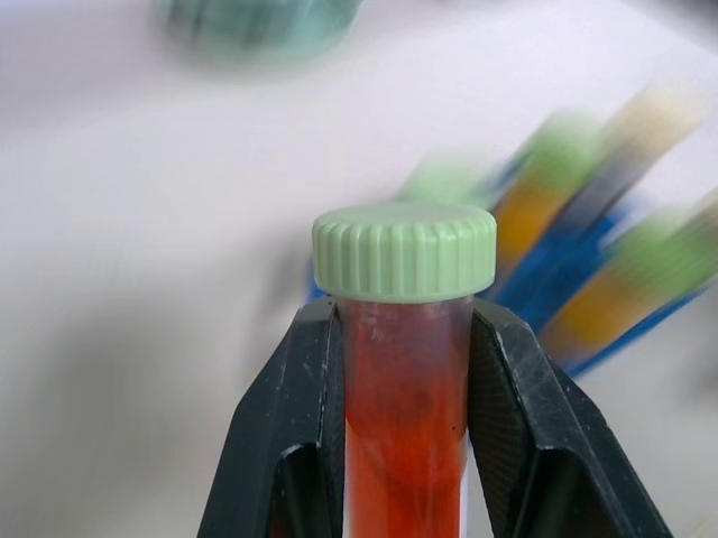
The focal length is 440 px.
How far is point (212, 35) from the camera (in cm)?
40.0
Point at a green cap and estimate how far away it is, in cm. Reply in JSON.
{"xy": [395, 251], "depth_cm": 7.1}
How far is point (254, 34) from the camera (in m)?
0.407
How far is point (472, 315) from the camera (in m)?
0.083
